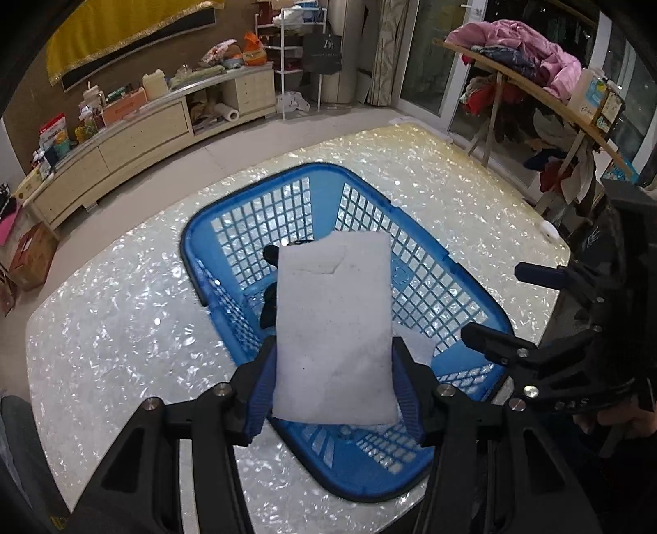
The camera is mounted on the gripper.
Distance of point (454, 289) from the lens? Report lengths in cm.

That's 19.5 cm.

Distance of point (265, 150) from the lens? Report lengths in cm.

That's 122.7 cm.

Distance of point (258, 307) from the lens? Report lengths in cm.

That's 28.8 cm.

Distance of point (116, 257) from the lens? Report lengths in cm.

That's 31.5 cm.

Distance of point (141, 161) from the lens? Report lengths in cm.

That's 101.5 cm.

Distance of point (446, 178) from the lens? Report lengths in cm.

That's 48.2 cm.

